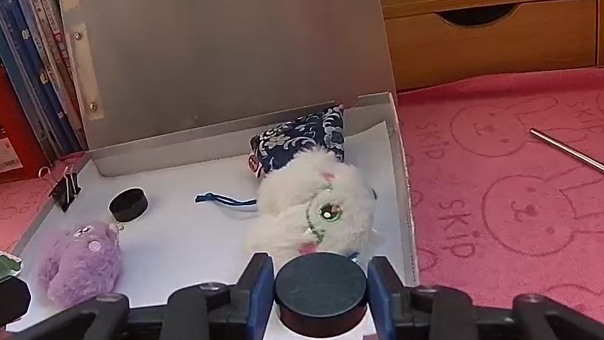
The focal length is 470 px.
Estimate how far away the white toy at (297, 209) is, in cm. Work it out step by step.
Actual span ≈ 7.0 cm
Edges: (255, 217), (375, 195)
Span in pixels = sqrt((375 - 255)^2 + (217 - 195)^2) = 122 px
Distance = focal length * actual span / span in pixels = 470 * 7.0 / 122 = 27.0 cm
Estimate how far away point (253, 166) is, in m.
0.363
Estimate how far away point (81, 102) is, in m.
0.435
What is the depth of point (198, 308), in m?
0.086
